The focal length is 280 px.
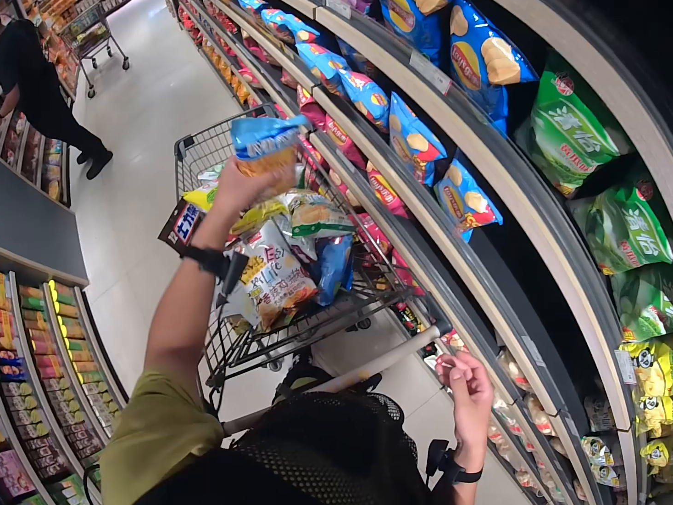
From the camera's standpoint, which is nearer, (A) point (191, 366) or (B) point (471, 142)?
(A) point (191, 366)

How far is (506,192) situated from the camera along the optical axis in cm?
38.4

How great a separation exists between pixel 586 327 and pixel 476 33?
0.499 metres

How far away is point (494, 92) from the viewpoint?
29.3 cm

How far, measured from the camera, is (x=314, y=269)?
72.6 centimetres

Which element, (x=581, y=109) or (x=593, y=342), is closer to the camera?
(x=581, y=109)

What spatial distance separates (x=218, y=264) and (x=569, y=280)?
1.864ft

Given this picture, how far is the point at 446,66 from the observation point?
1.201ft

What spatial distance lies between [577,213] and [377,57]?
0.452 meters

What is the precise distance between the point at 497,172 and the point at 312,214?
412mm

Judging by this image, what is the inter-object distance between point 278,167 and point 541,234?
1.483ft

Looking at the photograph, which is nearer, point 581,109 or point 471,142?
point 581,109

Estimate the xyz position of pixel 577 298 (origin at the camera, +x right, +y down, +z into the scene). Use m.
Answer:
(0.398, 0.081, 0.341)

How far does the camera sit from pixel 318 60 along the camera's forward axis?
55.4cm

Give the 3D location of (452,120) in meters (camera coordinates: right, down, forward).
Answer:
(0.186, -0.216, 0.398)

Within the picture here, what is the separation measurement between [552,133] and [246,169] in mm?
474

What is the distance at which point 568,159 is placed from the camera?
0.274 metres

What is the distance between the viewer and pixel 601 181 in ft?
1.126

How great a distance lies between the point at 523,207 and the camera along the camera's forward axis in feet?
1.215

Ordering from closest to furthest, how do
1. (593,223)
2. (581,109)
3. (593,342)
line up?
(581,109) → (593,223) → (593,342)

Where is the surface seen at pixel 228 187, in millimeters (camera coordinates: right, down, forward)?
(-169, -100, 410)

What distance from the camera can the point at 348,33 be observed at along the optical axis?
45.1 cm

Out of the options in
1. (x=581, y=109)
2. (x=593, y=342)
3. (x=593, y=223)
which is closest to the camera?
(x=581, y=109)
